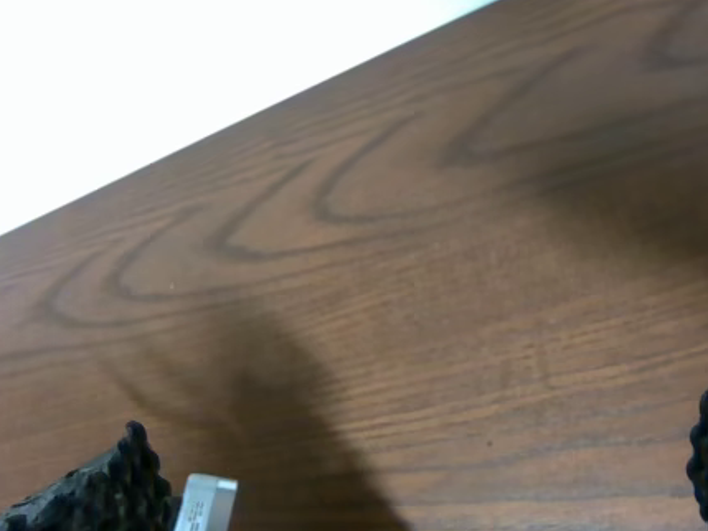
In this photo, does pixel 319,68 lie less than 20cm from the point the shot was taken from? True or false?
Answer:
false
How far apart are pixel 319,68 and pixel 187,513 in real space, point to point?
Answer:
about 31.4cm
Kindly provide the distance between pixel 537,216 and pixel 537,353.
Answer:
about 8.3cm
